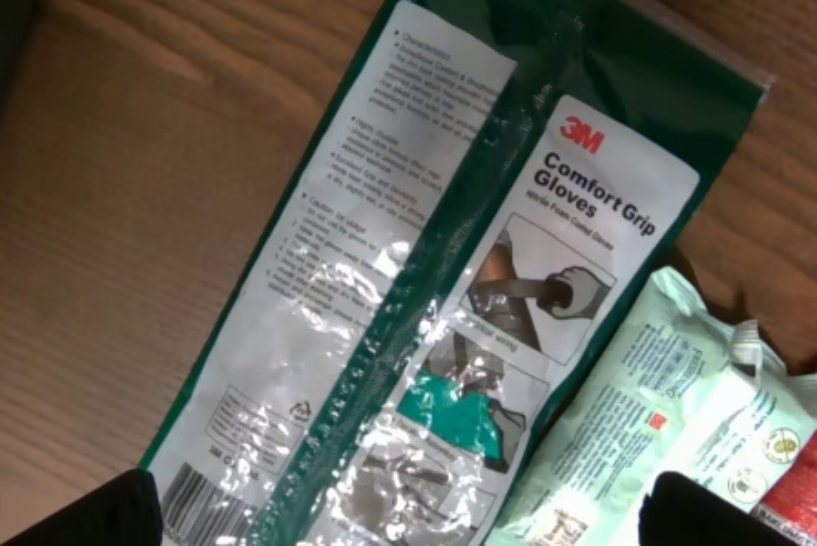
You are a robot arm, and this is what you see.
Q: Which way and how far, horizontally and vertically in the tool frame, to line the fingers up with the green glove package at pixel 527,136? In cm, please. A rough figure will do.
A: right by 5 and up by 3
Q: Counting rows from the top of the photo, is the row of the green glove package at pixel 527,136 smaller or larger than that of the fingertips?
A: smaller
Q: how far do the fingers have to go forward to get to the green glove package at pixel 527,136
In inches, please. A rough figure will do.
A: 6
